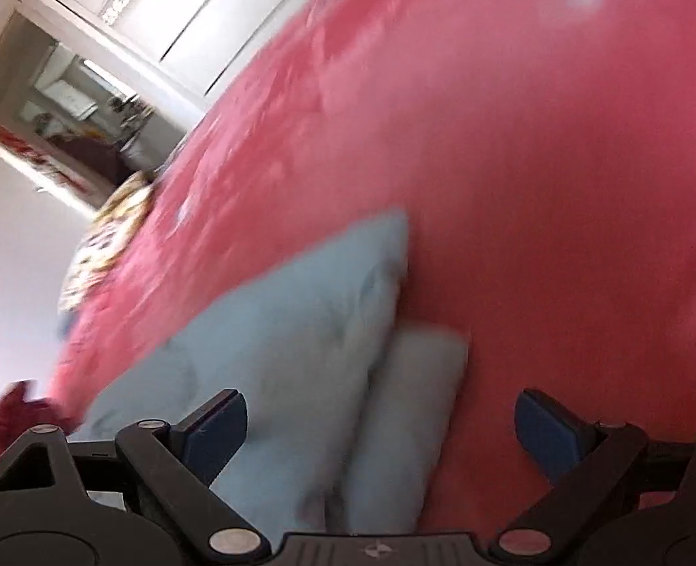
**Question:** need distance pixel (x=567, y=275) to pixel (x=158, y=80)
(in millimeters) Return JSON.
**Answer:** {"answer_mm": 2440}

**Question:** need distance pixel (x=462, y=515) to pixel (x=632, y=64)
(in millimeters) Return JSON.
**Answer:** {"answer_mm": 190}

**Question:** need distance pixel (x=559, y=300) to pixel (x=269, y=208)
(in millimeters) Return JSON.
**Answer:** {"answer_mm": 297}

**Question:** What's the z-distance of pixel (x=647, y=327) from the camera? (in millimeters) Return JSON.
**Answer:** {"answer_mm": 119}

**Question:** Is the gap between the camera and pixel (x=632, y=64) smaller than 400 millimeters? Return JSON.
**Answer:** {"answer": true}

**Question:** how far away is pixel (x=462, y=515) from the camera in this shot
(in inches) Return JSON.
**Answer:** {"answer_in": 5.3}

